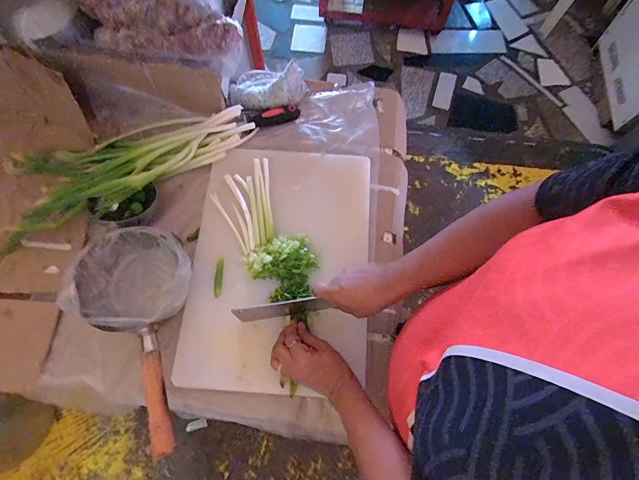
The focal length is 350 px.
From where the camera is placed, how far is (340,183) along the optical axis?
2.215 ft

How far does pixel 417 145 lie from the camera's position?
1.761 metres

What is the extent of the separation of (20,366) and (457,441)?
661 mm

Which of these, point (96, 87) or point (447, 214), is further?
point (447, 214)

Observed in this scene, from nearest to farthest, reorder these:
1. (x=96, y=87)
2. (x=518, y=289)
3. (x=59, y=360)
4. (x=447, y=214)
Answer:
(x=518, y=289)
(x=59, y=360)
(x=96, y=87)
(x=447, y=214)

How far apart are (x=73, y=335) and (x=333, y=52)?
1.842 metres

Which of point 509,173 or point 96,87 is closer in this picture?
point 96,87

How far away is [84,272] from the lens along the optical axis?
1.779 ft

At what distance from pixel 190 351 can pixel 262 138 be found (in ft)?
1.392

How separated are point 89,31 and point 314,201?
0.506m

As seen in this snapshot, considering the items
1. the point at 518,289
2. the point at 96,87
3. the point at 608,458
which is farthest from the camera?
the point at 96,87

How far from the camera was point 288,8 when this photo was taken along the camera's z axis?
2003 mm

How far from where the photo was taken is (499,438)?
0.692ft

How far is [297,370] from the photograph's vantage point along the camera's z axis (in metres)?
0.509

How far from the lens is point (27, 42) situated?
602 mm

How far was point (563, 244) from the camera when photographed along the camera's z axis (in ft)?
0.770

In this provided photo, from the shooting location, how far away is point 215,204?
0.652 metres

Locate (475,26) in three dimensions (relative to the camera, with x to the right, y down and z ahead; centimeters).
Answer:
(88.1, -120.0, 196.9)

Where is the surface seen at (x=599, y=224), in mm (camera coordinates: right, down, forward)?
(181, -10, 226)

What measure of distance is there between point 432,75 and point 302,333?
169.6 centimetres

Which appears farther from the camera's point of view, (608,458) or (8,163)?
(8,163)

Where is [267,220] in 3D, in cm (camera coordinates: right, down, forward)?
(-9.5, -3.6, 64.1)

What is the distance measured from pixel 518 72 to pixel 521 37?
0.804ft
